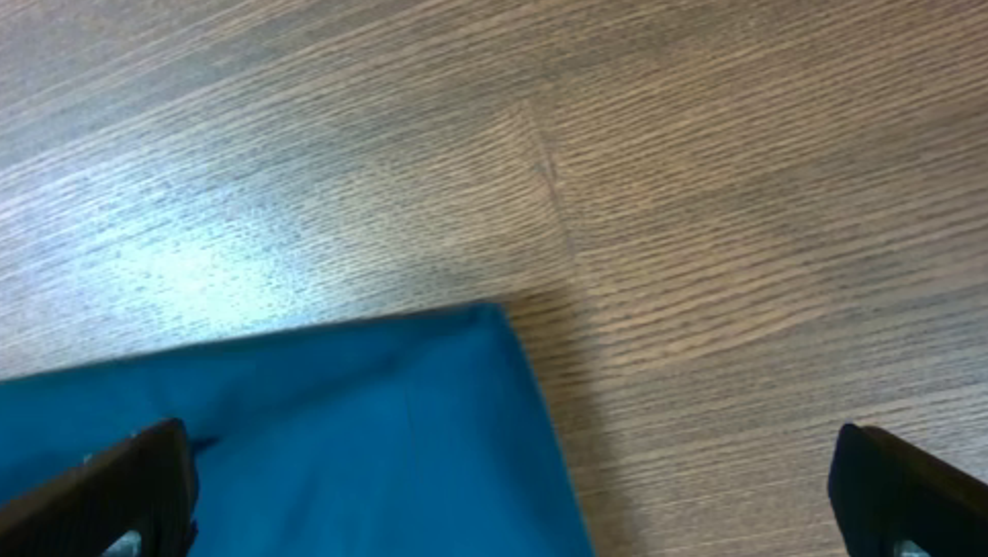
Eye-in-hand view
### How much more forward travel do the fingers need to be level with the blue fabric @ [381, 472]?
0.11 meters

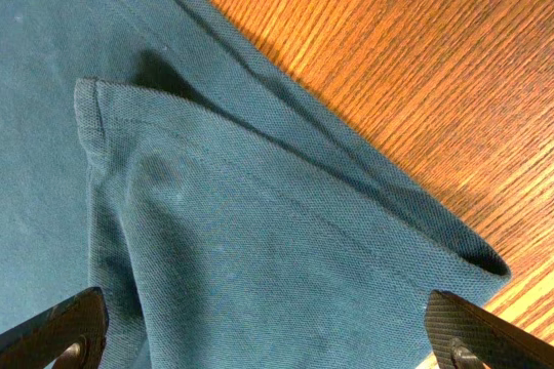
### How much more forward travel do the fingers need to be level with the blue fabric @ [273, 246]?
0.06 meters

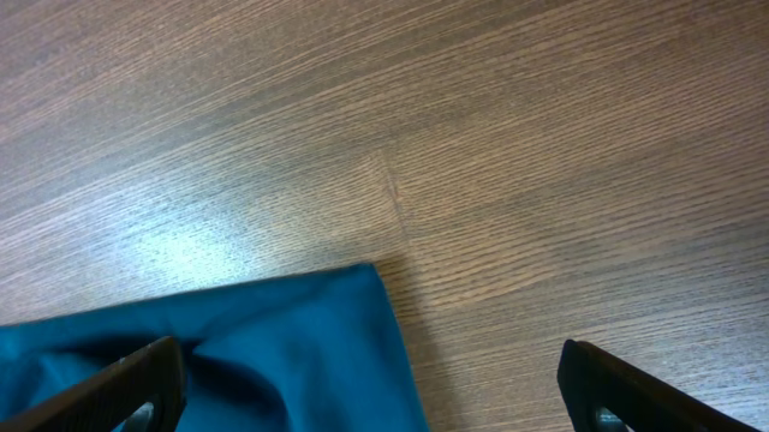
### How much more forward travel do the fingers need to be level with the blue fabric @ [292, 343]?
0.11 meters

